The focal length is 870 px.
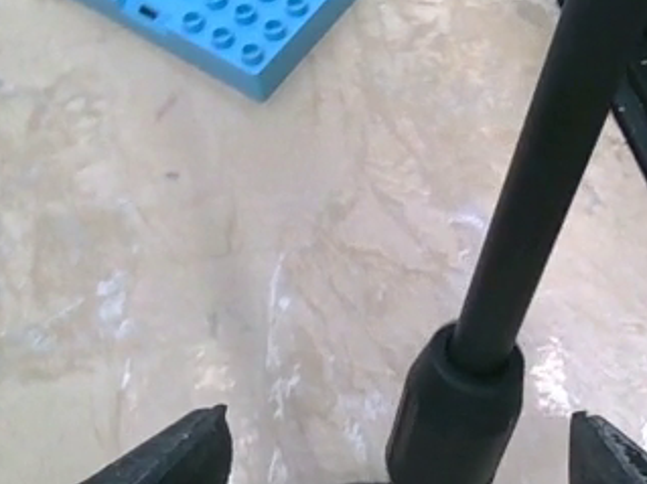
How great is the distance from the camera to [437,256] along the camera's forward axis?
0.355 m

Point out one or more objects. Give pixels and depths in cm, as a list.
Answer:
- thin pole [528,209]: 13.1 cm

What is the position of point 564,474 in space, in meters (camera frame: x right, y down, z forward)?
(0.089, 0.086, 0.307)

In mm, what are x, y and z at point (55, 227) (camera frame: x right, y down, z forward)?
(-108, -5, 377)

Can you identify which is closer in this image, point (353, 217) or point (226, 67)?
point (353, 217)

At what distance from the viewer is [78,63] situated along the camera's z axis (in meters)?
0.418

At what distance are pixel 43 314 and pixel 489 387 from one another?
0.246 metres

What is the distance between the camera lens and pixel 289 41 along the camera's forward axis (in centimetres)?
39.2

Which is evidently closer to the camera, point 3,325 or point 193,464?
point 193,464

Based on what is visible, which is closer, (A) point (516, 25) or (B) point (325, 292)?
(B) point (325, 292)

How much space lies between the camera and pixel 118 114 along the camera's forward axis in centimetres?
40.2

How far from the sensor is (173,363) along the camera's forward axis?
0.343m

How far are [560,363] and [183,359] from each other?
0.478 feet

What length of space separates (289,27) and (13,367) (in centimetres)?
18.2

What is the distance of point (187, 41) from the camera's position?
39.9cm

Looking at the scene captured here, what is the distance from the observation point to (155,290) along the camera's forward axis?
0.359 metres

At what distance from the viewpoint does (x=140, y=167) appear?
388 millimetres

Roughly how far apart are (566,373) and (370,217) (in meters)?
0.104
